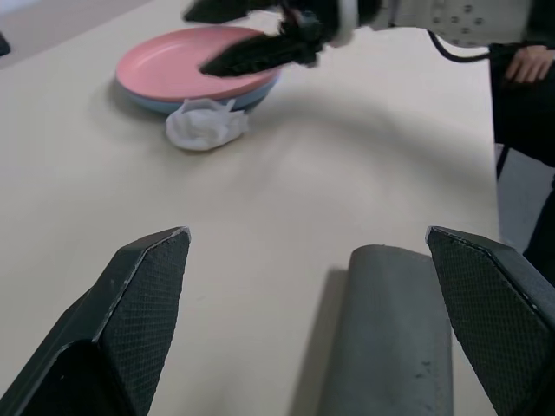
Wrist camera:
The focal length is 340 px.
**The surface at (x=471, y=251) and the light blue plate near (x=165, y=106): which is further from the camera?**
The light blue plate near (x=165, y=106)

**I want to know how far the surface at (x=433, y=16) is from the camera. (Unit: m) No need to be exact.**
0.26 meters

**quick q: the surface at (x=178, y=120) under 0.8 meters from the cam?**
Yes

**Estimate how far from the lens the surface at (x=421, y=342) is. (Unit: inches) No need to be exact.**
6 inches

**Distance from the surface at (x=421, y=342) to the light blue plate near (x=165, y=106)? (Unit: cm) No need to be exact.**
31 centimeters

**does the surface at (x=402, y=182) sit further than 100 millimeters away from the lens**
Yes

